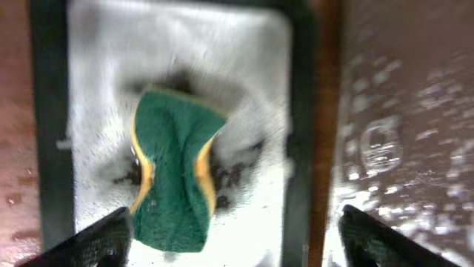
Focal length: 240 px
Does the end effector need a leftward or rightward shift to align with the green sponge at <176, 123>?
left
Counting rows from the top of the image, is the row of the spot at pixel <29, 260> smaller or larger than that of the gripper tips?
larger
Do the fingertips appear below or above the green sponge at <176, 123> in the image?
below
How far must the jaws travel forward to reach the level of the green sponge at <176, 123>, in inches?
3.4 inches
